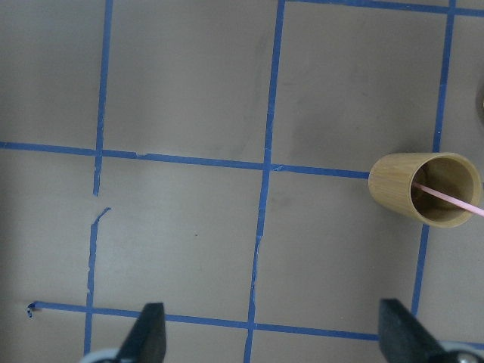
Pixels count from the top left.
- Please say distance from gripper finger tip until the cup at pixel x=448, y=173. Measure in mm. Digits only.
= 359
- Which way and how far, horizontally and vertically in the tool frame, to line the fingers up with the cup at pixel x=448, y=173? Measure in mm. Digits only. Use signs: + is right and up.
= 235, 43
